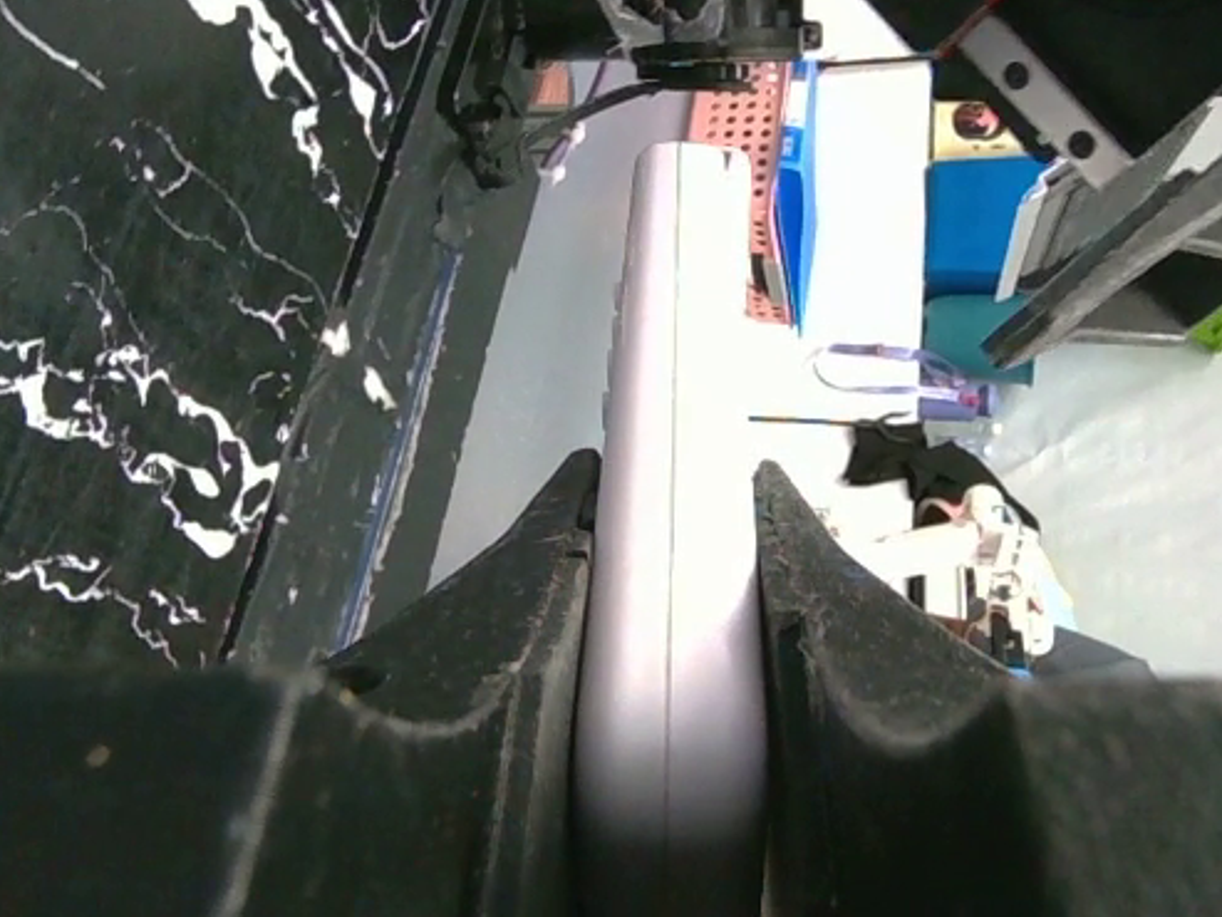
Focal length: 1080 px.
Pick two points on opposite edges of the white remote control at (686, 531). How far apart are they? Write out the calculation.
Real size: about 1.6 cm
Edges: (596, 531), (754, 531)
Apparent size = 754 - 596 = 158 px
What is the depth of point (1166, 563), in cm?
267.3
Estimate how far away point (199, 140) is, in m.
0.33
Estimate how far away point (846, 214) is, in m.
3.00
